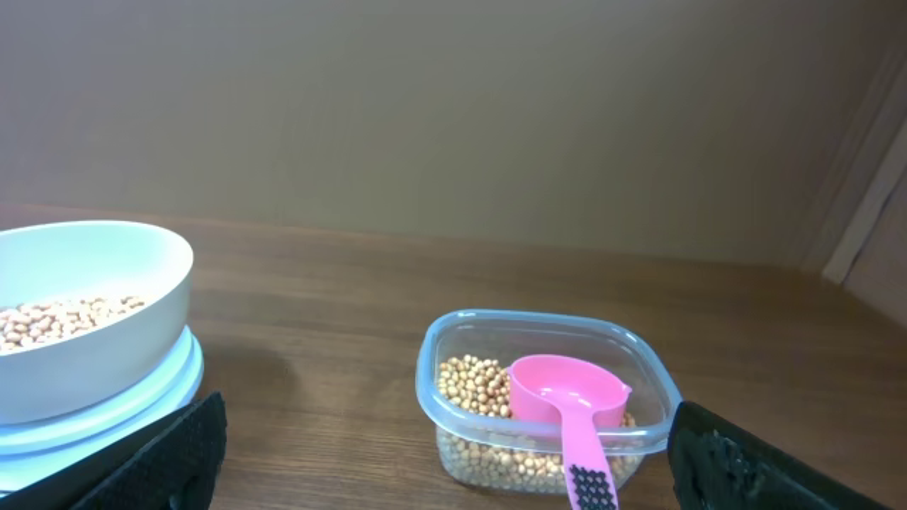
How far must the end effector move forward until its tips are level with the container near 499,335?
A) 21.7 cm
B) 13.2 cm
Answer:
A
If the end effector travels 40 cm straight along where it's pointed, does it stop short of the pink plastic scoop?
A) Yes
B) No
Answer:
B
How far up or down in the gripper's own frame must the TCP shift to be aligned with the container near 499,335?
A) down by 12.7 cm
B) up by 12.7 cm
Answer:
A
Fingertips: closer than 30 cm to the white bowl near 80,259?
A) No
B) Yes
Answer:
A
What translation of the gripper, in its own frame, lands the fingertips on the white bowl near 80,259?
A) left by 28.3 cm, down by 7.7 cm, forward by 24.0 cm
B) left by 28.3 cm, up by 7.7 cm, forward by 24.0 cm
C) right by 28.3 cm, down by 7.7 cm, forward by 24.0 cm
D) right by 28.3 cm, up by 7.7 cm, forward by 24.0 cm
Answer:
A
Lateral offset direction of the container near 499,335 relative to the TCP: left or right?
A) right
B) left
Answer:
A
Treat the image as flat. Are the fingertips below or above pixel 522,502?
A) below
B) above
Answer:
B
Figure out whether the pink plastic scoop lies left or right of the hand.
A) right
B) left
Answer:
A
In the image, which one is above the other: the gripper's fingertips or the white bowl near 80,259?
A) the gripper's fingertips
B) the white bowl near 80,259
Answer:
B
